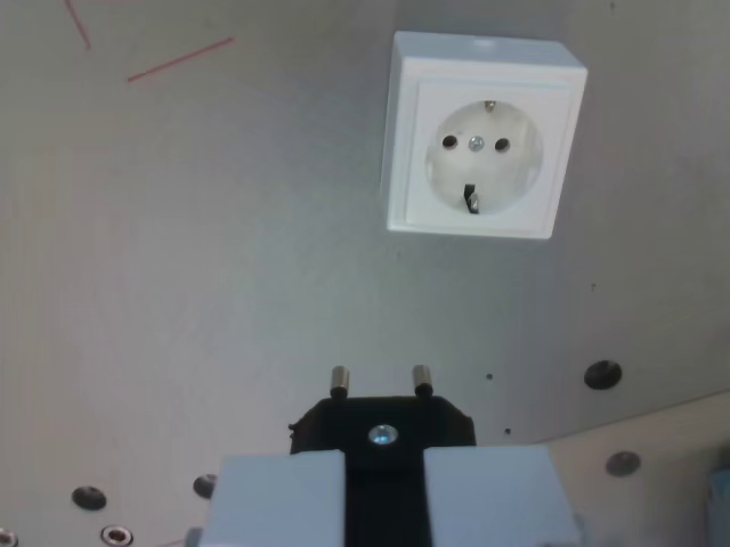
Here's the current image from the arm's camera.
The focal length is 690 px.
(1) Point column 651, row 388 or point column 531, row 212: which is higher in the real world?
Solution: Point column 531, row 212 is higher.
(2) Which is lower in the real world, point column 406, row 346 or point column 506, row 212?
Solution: It's point column 406, row 346.
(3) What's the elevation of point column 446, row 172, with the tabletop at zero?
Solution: It's 36 mm up.
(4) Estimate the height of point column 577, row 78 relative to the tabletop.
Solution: It's 48 mm up.
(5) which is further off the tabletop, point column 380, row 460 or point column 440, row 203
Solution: It's point column 380, row 460.
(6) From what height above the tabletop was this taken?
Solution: The camera is at 277 mm.
